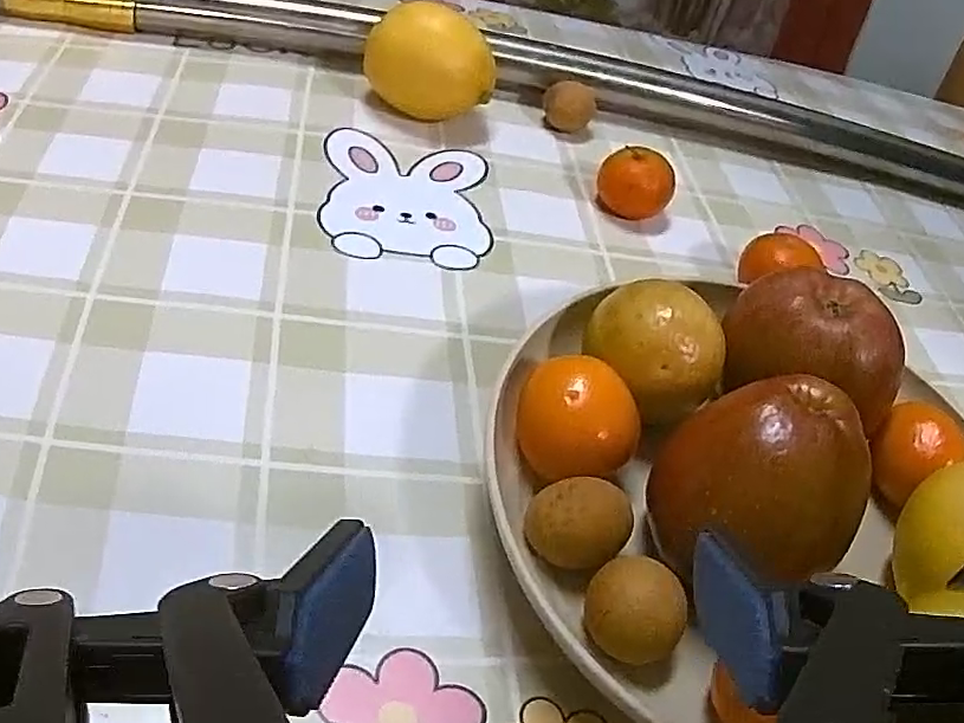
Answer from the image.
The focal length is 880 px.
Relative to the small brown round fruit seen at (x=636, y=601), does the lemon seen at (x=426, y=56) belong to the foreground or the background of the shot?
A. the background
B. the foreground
A. the background
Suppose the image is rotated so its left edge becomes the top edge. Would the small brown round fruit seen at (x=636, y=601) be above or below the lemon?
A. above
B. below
B. below
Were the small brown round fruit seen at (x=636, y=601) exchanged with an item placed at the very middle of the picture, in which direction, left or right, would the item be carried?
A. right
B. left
A. right
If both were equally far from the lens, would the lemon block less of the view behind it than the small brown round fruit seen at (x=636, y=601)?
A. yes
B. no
B. no
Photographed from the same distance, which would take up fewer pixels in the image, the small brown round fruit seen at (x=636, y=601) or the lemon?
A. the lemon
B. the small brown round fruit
B. the small brown round fruit
